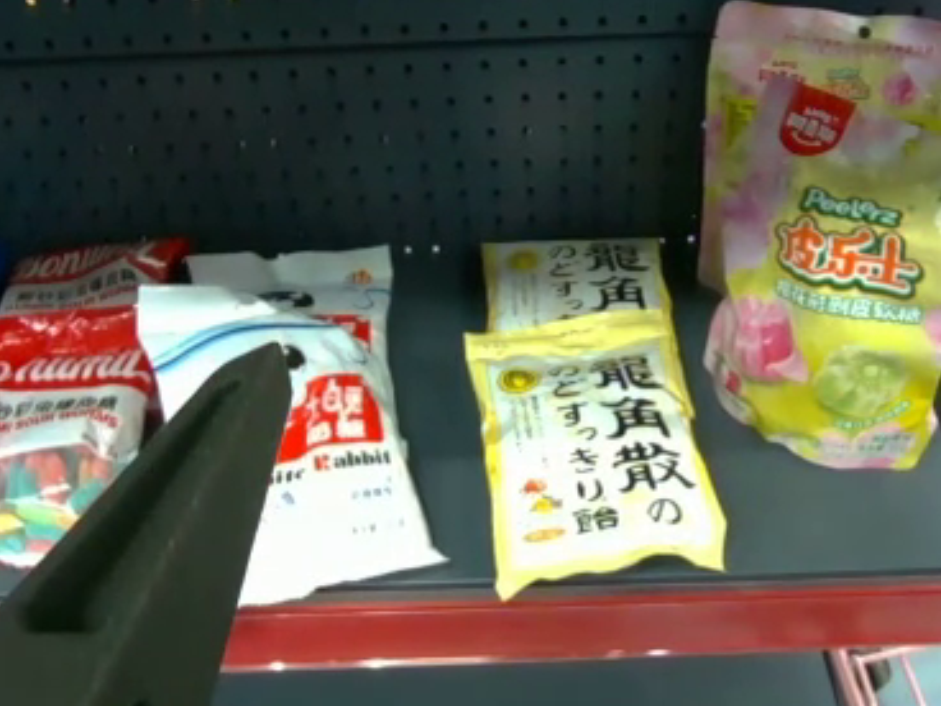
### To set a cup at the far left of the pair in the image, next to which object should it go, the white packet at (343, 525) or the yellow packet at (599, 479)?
the white packet

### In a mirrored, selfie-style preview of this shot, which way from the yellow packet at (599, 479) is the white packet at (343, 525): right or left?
right

